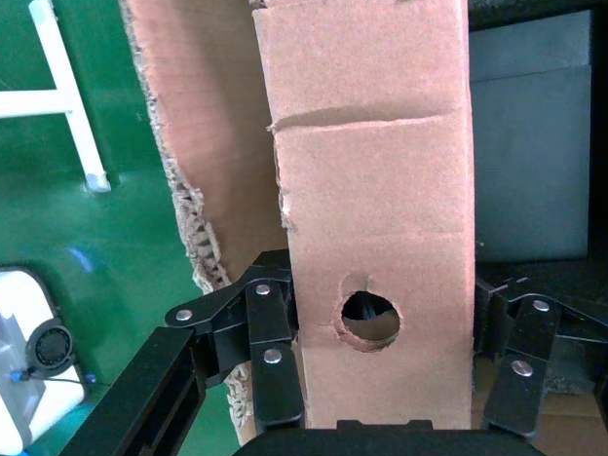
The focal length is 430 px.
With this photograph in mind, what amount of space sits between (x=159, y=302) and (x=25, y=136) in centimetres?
61.4

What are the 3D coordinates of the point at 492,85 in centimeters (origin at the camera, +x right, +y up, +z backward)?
(15.9, 12.0, -34.5)

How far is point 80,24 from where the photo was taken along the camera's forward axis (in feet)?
3.479

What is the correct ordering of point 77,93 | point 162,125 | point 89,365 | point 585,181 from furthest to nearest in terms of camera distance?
point 89,365 → point 77,93 → point 585,181 → point 162,125

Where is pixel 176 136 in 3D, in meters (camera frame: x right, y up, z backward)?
(-0.061, 0.044, -0.211)

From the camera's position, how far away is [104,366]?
165.1cm

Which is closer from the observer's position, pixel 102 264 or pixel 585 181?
pixel 585 181

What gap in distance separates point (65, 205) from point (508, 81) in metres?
1.348

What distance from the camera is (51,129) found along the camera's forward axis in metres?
1.239

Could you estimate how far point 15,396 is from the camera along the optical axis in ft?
4.709

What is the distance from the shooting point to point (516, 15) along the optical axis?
0.991 ft

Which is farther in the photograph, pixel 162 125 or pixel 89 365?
pixel 89 365

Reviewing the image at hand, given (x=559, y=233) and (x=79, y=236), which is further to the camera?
(x=79, y=236)

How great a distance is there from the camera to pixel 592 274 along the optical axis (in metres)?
0.348

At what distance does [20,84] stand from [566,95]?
135.4 cm

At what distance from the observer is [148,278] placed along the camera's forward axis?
136.0cm

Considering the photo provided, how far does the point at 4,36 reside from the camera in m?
1.163

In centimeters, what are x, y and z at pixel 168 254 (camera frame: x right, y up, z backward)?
(-39.9, -8.0, -129.0)

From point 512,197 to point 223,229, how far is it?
0.274 metres

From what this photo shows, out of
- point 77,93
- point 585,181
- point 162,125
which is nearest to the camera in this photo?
point 162,125

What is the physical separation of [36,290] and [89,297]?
0.169 m

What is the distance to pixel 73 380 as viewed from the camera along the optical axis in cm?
158.4

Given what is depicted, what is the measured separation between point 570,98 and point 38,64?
128.1cm
